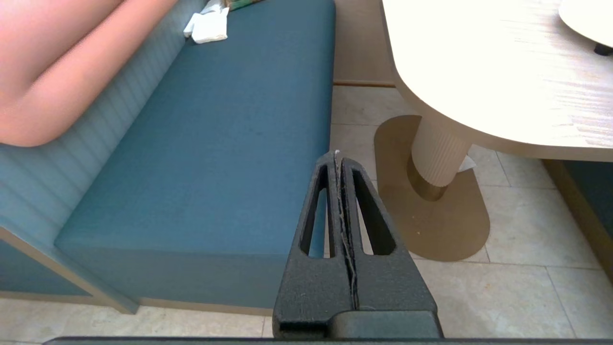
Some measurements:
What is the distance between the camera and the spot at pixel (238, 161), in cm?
Roughly 69.4 centimetres
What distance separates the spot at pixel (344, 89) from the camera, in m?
Roughly 1.689 metres
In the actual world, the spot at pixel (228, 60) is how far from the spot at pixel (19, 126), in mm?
Roughly 610 millimetres
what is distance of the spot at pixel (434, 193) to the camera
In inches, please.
Roughly 46.1 inches
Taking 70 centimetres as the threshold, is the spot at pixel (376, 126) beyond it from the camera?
Yes
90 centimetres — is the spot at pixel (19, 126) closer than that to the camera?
Yes
